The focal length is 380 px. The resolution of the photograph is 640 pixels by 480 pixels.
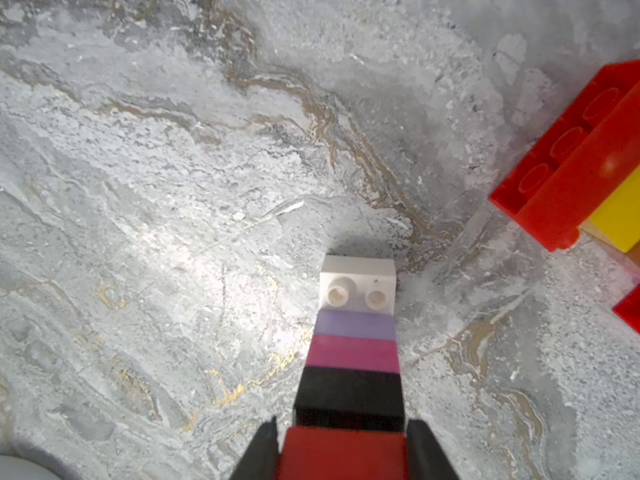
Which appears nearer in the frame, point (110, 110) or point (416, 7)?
point (416, 7)

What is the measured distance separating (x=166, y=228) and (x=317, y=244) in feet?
0.209

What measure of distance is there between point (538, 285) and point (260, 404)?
0.449 feet

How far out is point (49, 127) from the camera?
156 millimetres

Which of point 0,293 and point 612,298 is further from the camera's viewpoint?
point 0,293

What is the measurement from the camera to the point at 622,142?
103 mm

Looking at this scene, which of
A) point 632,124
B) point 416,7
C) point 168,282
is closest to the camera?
point 632,124

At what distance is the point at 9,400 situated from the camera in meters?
0.206

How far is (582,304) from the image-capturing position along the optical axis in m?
0.152

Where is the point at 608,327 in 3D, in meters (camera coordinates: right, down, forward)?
(0.124, 0.035, 0.154)

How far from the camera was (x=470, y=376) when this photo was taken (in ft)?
0.556

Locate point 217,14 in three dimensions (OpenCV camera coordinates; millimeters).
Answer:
(-36, -74, 135)

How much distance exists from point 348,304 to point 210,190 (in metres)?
0.070

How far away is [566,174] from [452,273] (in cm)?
5.9

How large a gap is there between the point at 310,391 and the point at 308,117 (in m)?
0.090

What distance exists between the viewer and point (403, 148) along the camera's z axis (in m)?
0.141

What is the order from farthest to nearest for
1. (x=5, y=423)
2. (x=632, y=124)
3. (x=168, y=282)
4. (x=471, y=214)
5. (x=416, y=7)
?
1. (x=5, y=423)
2. (x=168, y=282)
3. (x=471, y=214)
4. (x=416, y=7)
5. (x=632, y=124)

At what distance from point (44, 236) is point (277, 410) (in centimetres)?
12.7

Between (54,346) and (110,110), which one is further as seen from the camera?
(54,346)

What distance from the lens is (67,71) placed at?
0.485ft

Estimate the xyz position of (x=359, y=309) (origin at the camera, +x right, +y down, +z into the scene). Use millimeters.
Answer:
(15, 24, 140)

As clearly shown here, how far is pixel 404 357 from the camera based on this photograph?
0.170 m

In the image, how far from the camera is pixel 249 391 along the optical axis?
0.187m
